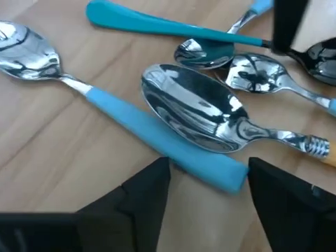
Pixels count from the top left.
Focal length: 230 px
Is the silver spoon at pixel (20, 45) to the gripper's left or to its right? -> I'd say left.
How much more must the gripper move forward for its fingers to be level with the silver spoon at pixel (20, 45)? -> Looks like 0.037 m.
